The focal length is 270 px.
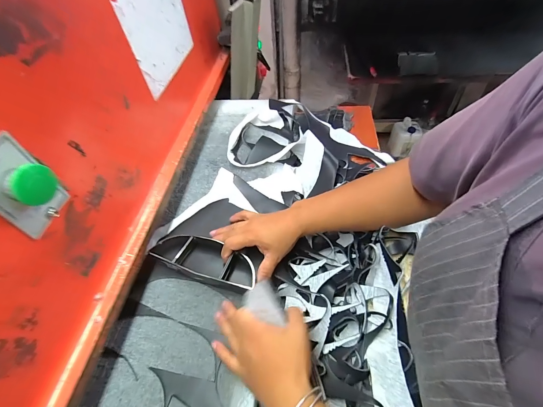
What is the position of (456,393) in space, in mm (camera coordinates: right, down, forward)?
(126, 130, 186)

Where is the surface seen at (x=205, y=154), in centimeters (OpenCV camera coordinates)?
(-15.7, -11.6, 65.2)

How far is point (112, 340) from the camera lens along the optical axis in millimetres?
396

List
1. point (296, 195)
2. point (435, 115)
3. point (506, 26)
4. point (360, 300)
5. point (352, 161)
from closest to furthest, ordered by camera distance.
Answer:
point (360, 300) < point (296, 195) < point (352, 161) < point (506, 26) < point (435, 115)

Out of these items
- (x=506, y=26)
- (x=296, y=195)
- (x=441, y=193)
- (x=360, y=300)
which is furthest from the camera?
(x=506, y=26)

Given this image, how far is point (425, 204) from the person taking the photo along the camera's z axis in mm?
388

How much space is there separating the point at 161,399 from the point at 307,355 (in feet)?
0.651

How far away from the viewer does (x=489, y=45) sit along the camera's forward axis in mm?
1465

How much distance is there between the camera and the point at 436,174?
32.5 cm

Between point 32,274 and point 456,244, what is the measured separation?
0.402 metres

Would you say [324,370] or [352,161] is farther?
[352,161]

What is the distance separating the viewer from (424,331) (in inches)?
9.78

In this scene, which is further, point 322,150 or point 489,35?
point 489,35

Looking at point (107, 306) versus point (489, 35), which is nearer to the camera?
point (107, 306)

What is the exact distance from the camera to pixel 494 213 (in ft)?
0.674

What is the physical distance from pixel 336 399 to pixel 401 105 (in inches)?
81.03

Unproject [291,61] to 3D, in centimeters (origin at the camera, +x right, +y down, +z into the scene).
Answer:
(13.5, -96.2, 185.7)

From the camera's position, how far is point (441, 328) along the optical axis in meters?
0.226

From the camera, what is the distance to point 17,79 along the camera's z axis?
0.843ft

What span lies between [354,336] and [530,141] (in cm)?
30.1

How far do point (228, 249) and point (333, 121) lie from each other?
48.8cm

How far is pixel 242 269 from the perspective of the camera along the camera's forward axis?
44.8 centimetres

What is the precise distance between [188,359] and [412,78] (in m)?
1.575
